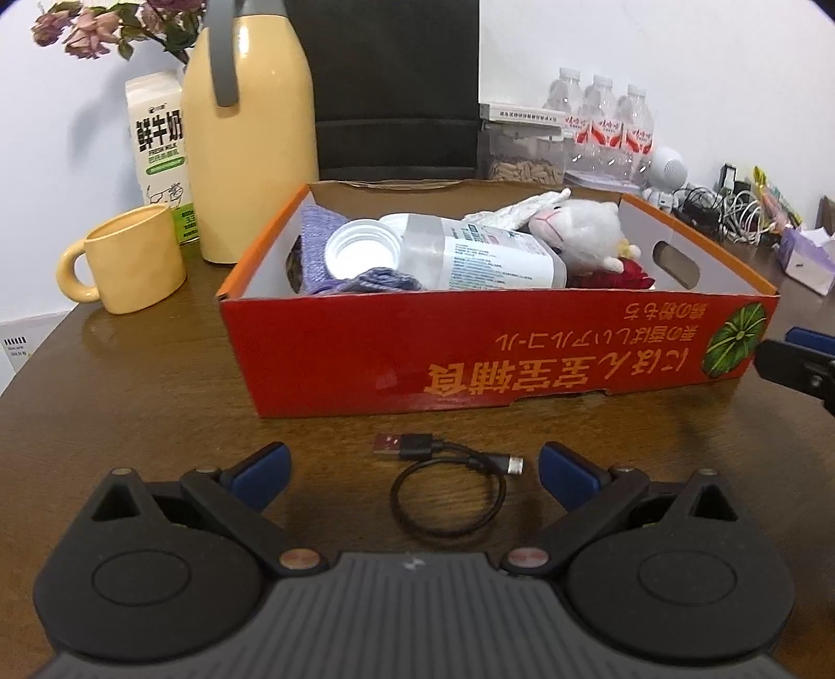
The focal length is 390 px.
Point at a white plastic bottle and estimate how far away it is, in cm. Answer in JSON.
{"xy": [444, 253], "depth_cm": 17.6}
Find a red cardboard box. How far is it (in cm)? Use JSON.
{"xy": [395, 352], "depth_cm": 16.5}
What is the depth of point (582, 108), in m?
0.472
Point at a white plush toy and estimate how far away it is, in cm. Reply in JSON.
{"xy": [584, 232], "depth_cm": 21.0}
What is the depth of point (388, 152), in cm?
43.2
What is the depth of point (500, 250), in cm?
18.0
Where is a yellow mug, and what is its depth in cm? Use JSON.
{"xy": [134, 258], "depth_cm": 26.2}
